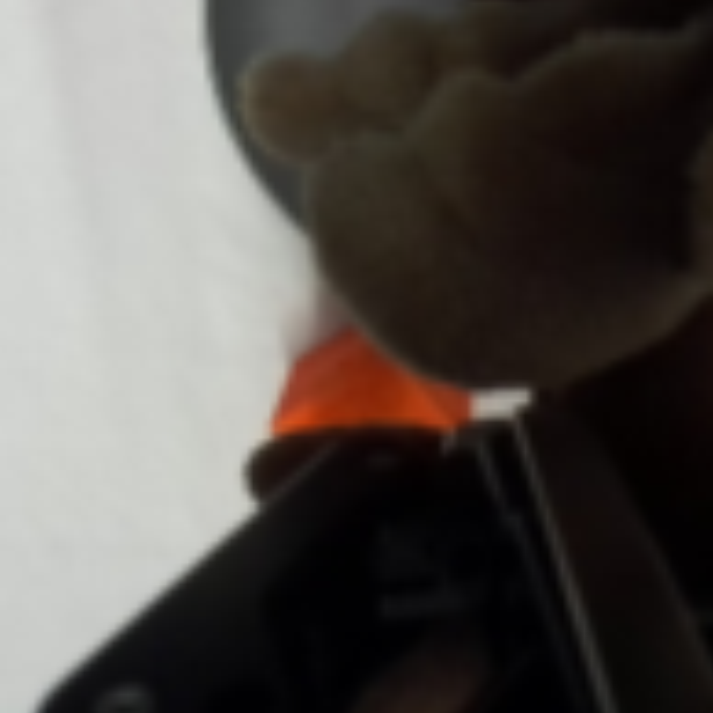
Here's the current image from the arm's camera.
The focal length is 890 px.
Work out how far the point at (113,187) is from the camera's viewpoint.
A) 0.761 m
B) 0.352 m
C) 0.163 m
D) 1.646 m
B)
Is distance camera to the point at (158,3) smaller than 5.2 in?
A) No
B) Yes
A)
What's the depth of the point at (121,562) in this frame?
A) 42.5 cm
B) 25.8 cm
A)
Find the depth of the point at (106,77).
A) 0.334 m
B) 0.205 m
A)
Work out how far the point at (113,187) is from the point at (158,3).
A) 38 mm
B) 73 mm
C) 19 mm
B)
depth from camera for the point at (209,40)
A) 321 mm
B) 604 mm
A)
